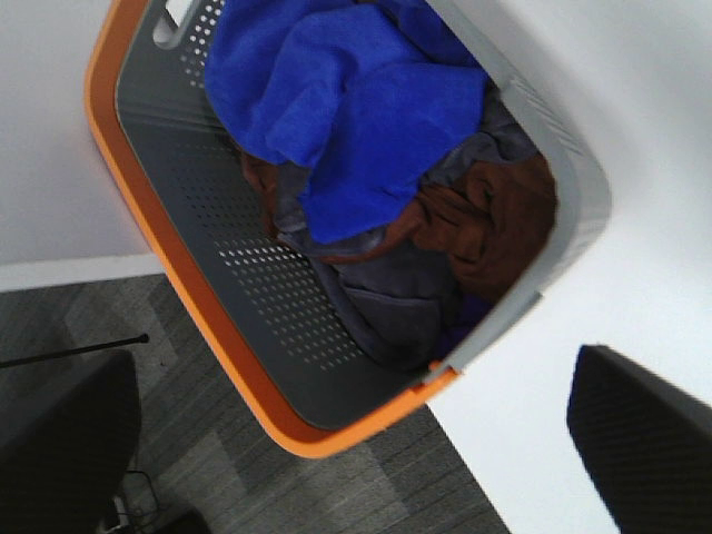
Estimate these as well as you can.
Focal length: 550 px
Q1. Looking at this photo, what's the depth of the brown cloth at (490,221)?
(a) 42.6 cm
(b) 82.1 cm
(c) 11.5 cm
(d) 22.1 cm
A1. (a)

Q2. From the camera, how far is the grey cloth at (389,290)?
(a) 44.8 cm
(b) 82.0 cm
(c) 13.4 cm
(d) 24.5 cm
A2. (a)

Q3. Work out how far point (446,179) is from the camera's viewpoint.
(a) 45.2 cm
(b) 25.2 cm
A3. (a)

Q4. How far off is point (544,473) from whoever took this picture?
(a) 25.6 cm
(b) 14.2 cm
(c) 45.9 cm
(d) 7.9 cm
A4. (c)

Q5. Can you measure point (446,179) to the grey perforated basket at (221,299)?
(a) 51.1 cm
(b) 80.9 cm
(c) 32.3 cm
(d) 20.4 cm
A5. (d)

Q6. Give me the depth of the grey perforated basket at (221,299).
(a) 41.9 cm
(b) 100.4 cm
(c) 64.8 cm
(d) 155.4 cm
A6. (a)

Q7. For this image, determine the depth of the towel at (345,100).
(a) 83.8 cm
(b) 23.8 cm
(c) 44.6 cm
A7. (c)

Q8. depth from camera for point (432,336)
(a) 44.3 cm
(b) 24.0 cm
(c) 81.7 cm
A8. (a)

